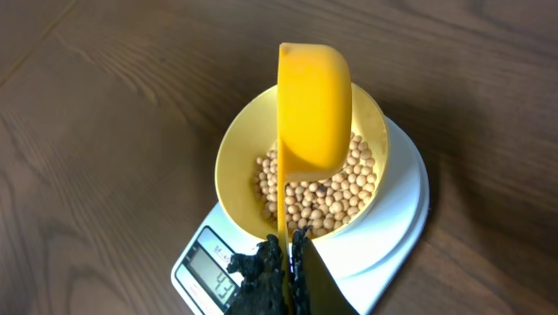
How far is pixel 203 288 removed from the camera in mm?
255

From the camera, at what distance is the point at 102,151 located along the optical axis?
42.0 cm

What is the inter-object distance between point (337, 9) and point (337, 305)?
1.201ft

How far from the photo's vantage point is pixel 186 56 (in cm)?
44.0

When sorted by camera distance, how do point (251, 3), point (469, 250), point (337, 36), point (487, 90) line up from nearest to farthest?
point (469, 250), point (487, 90), point (337, 36), point (251, 3)

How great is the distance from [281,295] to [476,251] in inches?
7.68

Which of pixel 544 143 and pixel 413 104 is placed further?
pixel 413 104

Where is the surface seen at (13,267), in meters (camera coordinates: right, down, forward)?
(-0.342, 0.141, 0.390)

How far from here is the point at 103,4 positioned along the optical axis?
2.117 feet

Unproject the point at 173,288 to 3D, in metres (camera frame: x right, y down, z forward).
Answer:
(-0.099, 0.123, 0.285)

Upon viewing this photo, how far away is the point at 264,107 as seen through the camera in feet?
0.770

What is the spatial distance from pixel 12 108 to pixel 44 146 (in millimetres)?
202

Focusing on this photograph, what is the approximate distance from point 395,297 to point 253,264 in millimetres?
171

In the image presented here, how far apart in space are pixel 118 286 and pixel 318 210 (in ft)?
0.779

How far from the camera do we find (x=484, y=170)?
0.226 metres

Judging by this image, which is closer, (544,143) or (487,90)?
(544,143)

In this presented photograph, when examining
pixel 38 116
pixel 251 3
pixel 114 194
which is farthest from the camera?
pixel 38 116

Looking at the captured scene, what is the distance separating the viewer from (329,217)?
20.4 cm

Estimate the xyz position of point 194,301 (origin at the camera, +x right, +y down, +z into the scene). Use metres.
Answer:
(-0.070, 0.120, 0.255)

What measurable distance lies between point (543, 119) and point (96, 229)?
0.447 m

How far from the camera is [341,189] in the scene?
0.209 metres

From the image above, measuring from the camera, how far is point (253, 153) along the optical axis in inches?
9.58

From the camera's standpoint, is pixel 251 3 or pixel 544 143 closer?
pixel 544 143
